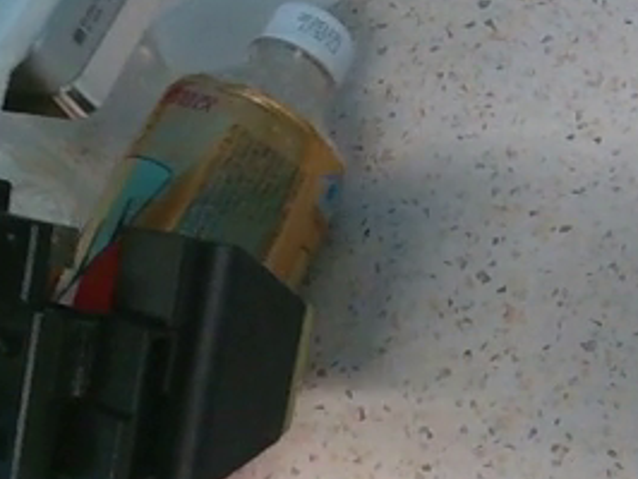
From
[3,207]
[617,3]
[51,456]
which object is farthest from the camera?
[617,3]

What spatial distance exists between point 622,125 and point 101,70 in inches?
6.28

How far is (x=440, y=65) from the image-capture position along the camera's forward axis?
33.6cm

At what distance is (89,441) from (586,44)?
20.9cm

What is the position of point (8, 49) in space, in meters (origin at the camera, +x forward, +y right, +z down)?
(0.207, -0.066, -0.040)

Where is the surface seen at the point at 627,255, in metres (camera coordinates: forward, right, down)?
(0.275, 0.089, 0.005)

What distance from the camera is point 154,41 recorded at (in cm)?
33.5

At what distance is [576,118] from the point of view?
0.997 feet

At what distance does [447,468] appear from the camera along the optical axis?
0.870 feet

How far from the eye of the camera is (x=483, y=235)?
297 mm

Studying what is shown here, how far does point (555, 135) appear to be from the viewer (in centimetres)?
30.4

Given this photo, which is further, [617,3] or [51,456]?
[617,3]

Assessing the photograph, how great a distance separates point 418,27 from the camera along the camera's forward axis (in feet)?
1.141

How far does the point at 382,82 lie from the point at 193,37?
68 millimetres

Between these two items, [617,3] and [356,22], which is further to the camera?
[356,22]

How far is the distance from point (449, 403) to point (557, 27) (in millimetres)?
133

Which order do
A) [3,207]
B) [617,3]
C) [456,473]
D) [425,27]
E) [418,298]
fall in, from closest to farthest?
[3,207] → [456,473] → [418,298] → [617,3] → [425,27]

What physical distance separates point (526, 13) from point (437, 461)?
0.517 ft

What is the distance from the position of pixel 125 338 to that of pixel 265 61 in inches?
5.70

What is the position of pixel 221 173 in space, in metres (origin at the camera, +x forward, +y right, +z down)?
(0.262, -0.027, -0.017)

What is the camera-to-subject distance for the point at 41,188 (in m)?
0.362

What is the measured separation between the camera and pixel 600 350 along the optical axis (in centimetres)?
26.4

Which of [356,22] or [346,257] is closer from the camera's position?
[346,257]
